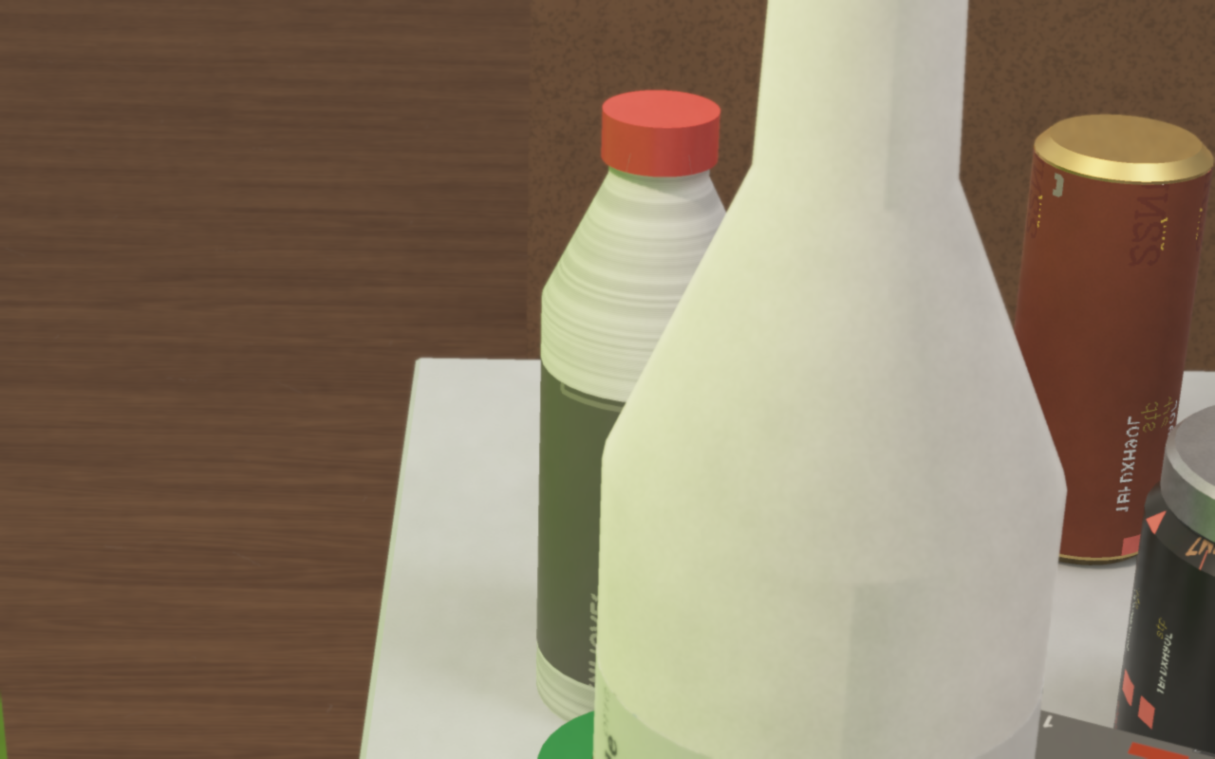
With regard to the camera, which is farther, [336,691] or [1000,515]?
[336,691]

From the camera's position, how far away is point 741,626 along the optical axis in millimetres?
358

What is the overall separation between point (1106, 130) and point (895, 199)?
377 millimetres

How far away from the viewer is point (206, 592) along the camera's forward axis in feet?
6.750

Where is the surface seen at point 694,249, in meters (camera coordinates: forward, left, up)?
(0.593, -0.022, 0.033)

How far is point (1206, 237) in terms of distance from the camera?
2.219 m

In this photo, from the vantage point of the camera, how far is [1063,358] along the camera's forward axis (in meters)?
0.708

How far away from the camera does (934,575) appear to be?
352 mm

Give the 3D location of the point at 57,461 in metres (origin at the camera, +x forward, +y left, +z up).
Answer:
(2.277, 0.536, -0.080)

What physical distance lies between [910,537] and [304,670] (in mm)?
1637

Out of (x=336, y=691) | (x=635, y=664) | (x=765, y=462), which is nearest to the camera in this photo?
(x=765, y=462)

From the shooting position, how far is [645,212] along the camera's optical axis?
0.591 m

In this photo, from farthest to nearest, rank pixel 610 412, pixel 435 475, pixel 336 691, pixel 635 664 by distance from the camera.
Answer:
1. pixel 336 691
2. pixel 435 475
3. pixel 610 412
4. pixel 635 664

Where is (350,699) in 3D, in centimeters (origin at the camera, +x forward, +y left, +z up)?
(190.8, 21.0, -26.2)

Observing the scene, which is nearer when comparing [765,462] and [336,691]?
[765,462]

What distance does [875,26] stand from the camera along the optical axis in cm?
33.8

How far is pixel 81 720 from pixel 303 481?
0.440 meters

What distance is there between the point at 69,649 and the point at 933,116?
1.716 meters

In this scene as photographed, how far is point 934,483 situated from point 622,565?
0.054 meters

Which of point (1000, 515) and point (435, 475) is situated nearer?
point (1000, 515)

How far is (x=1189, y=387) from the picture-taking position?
0.860 meters

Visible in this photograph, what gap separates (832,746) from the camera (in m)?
0.363

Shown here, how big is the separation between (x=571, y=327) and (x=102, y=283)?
2.164m
